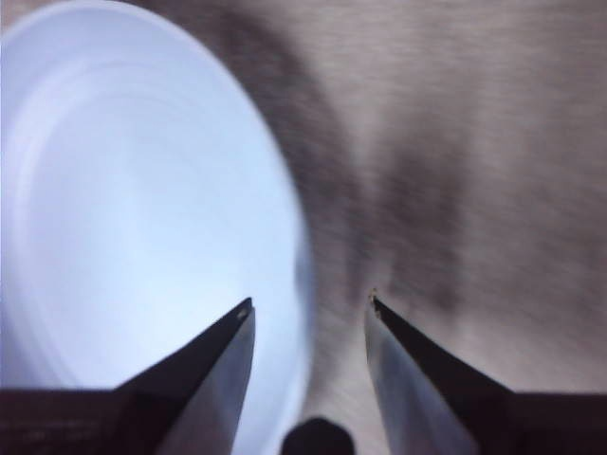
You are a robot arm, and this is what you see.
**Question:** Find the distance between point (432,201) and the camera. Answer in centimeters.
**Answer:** 13.8 centimeters

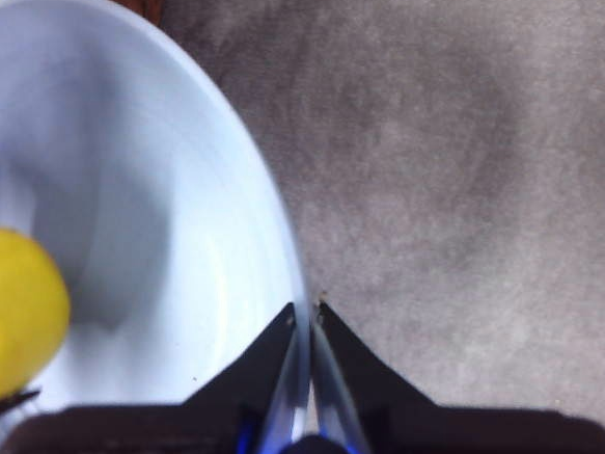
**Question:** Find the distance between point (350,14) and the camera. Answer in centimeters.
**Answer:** 22.7 centimeters

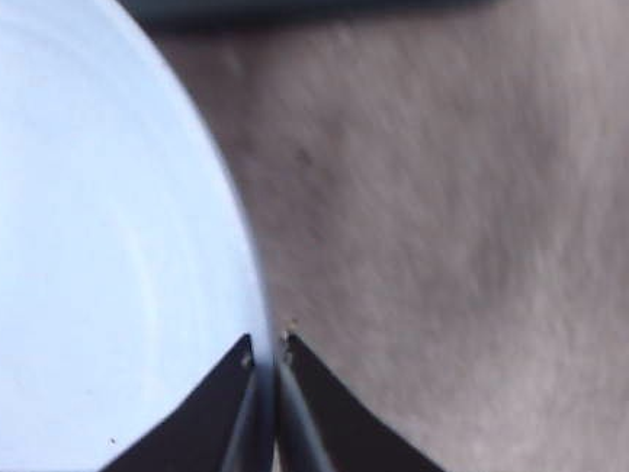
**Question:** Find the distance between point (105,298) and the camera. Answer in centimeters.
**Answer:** 16.4 centimeters

